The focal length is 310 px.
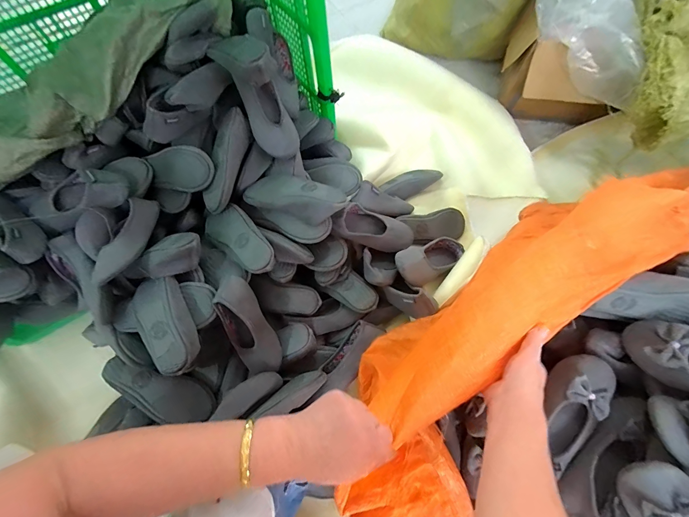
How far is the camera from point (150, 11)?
632 millimetres

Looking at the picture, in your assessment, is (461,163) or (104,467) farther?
(461,163)

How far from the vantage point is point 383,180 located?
103.1 cm

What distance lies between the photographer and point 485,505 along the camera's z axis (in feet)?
0.960

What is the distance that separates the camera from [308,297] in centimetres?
74.3

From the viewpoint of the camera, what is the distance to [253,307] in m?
0.628

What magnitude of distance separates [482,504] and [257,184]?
683 millimetres

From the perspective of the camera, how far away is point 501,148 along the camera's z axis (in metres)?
0.937

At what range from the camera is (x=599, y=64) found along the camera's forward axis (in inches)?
32.34

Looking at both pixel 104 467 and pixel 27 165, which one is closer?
pixel 104 467

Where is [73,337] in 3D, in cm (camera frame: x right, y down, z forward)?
(-77.6, 22.5, 89.2)

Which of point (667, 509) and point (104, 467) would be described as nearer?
point (104, 467)

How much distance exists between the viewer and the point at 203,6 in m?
0.642

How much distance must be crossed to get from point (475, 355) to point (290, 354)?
414 mm

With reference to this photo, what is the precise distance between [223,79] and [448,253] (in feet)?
2.264

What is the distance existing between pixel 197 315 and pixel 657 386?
0.861 metres

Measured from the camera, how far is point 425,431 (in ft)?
1.862

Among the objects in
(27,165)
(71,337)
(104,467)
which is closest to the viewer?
(104,467)

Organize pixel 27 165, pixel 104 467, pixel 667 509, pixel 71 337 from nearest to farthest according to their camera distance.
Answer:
pixel 104 467
pixel 667 509
pixel 27 165
pixel 71 337

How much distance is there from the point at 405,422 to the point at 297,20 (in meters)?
0.817

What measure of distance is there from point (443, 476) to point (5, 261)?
3.063 ft

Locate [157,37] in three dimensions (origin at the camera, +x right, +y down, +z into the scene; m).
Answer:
(-0.400, -0.472, 0.665)

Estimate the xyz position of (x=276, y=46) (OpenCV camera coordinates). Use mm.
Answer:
(-162, -507, 747)
